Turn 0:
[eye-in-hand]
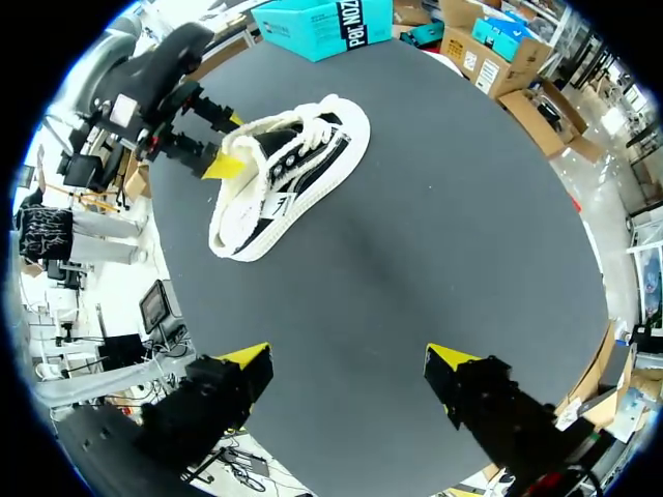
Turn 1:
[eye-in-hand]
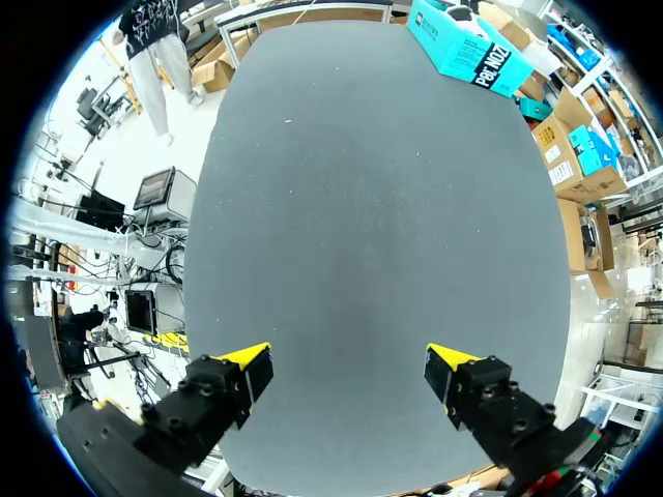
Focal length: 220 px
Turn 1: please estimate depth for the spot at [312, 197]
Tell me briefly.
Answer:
About 26.4 cm.
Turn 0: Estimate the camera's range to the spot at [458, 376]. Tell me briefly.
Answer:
It's roughly 6.5 cm from the lens.
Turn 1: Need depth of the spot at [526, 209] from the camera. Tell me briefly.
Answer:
The camera is 27.6 cm from the spot at [526, 209].
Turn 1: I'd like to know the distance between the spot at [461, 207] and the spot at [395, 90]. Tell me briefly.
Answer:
It comes to 24.7 cm.
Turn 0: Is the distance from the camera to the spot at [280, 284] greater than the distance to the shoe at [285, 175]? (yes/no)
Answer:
yes
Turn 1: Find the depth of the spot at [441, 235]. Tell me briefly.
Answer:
Estimated at 26.3 cm.
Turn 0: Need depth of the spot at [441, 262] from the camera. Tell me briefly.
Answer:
Roughly 24.0 cm from the viewpoint.
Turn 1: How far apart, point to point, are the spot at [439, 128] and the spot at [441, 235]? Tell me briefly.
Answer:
That's roughly 19.1 cm.
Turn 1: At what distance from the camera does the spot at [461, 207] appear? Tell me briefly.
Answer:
Roughly 26.9 cm from the viewpoint.
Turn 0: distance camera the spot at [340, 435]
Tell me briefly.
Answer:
Depth: 22.7 cm.
